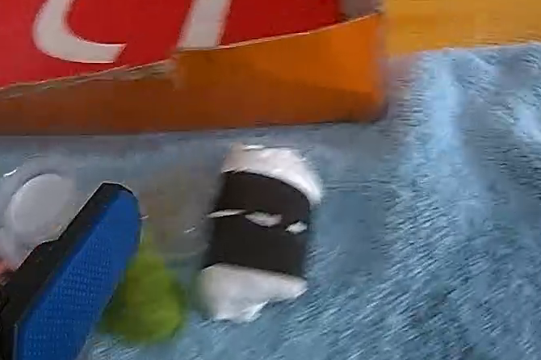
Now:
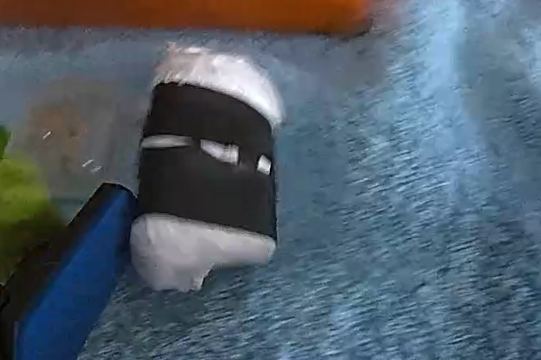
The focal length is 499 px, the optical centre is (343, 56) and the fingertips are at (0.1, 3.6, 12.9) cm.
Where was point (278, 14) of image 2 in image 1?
[313, 110]
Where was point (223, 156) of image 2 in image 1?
[264, 222]
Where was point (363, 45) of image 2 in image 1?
[384, 125]
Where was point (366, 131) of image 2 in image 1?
[395, 187]
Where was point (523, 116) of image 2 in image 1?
[512, 162]
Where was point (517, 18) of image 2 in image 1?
[501, 89]
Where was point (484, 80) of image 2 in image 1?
[478, 140]
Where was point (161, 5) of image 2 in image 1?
[219, 111]
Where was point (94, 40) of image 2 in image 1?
[166, 142]
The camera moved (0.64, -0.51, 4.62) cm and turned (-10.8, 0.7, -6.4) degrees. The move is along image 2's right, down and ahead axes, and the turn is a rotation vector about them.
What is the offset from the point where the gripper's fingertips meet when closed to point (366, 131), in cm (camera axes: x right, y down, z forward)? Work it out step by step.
Same point in image 1: (395, 187)
Lens distortion: too large to triangulate
Estimated depth: about 13.5 cm
Right of the camera = (x - centre x) * depth / focal length = (366 - 343) * 13.5 / 499 = 0.6 cm
Down from the camera = (y - centre y) * depth / focal length = (131 - 56) * 13.5 / 499 = 2.0 cm
Offset = (right, down, depth) - fingertips = (0.6, 2.0, 13.5) - (0.1, 3.6, 12.9) = (0.5, -1.6, 0.6) cm
Is that point where the fingertips would close? maybe
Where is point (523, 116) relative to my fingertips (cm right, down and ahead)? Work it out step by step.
Same point in image 1: (512, 162)
Lens distortion: too large to triangulate
Estimated depth: about 14.0 cm
Right of the camera: about 5.3 cm
Down from the camera: about 1.8 cm
Offset = (right, down, depth) - fingertips = (5.3, 1.8, 14.0) - (0.1, 3.6, 12.9) = (5.2, -1.8, 1.1) cm
Is that point where the fingertips would close? no
